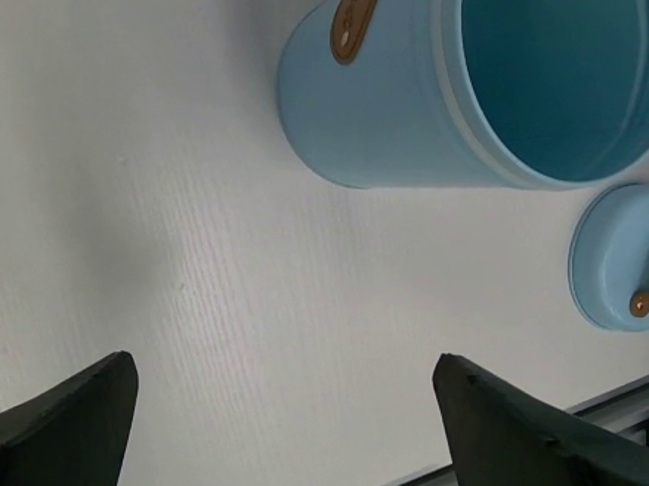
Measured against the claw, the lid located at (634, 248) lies right.
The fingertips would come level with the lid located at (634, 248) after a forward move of 0.20m.
